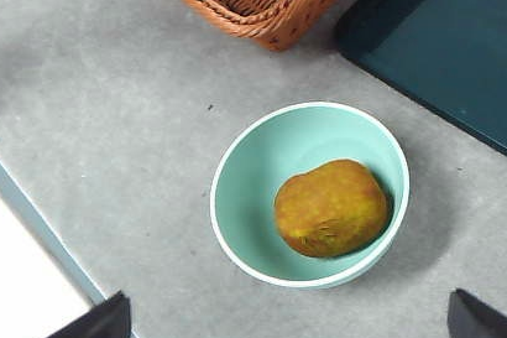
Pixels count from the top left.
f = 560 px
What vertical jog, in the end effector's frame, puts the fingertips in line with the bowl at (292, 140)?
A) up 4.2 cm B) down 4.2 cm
B) down 4.2 cm
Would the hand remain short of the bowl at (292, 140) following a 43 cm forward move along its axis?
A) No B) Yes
A) No
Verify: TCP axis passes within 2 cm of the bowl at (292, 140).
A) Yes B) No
B) No
